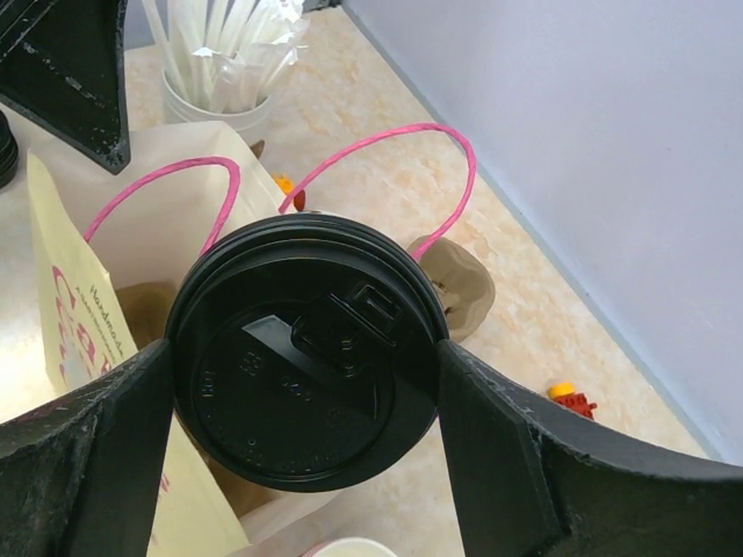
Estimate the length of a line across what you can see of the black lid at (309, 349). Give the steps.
Real size ≈ 8.0 cm
Edges: (290, 214), (330, 489)
Size in the image = √((330 - 290)² + (489 - 214)²) = 278 px
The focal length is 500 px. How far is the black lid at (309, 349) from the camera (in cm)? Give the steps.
Depth = focal length × real size / size in the image = 500 × 8.0 / 278 = 14.4 cm
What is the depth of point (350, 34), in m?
0.792
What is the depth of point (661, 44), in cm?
49.1
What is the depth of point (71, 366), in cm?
32.8
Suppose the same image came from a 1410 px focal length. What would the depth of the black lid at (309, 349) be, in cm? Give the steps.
Depth = focal length × real size / size in the image = 1410 × 8.0 / 278 = 40.6 cm
